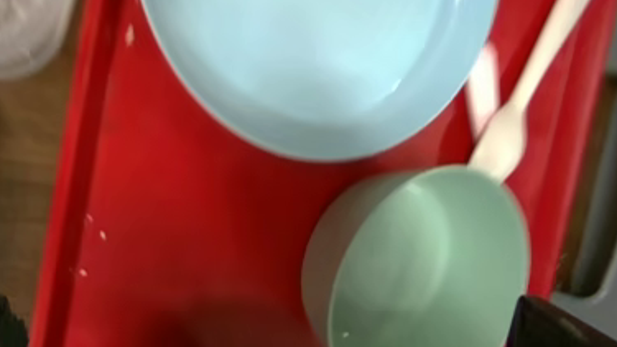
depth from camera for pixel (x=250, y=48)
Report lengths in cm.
23.0
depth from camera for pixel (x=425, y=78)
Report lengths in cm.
27.3
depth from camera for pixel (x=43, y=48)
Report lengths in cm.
18.5
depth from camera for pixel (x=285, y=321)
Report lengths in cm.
27.1
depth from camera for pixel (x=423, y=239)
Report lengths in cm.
30.4
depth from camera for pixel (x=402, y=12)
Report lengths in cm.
26.5
